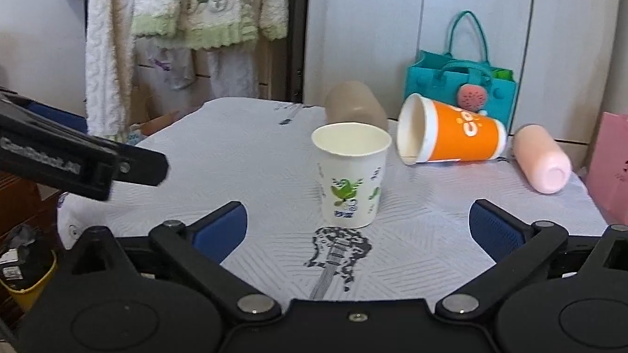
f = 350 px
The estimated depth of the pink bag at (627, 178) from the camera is 72.2 centimeters.
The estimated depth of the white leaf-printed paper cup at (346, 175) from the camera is 28.0 centimeters.
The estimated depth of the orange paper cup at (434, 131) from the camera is 40.5 centimeters.
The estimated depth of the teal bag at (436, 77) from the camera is 87.5 centimeters.
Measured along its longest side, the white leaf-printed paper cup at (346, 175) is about 9.7 centimeters.
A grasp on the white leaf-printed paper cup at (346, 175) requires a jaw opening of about 5.7 centimeters.
